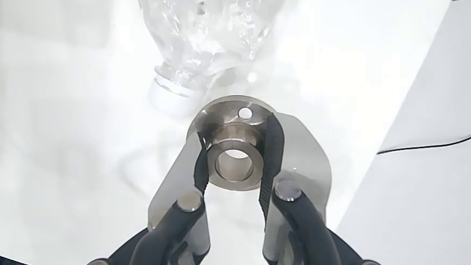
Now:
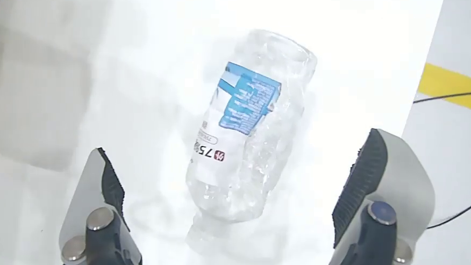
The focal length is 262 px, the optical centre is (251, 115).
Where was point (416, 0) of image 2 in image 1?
out of view
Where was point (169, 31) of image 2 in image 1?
out of view
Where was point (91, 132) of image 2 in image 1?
out of view
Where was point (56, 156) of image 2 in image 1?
out of view
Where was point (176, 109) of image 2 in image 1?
out of view
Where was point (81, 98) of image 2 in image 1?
out of view
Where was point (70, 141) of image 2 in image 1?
out of view
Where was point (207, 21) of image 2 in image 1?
out of view
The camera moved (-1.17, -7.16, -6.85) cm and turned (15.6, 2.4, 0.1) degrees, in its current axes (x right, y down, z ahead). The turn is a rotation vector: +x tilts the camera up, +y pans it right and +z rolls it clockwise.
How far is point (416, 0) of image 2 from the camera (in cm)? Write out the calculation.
In image 1: out of view, so can't triangulate
Depth ≈ 23.2 cm
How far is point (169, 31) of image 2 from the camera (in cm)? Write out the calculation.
In image 1: out of view, so can't triangulate
Depth ≈ 23.1 cm
